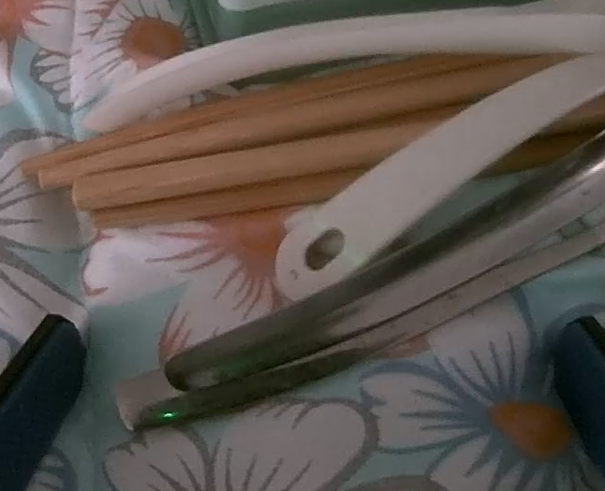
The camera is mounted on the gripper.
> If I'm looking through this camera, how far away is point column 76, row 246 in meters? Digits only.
0.129
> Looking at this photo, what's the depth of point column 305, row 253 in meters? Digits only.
0.112
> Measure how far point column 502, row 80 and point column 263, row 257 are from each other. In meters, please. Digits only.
0.063
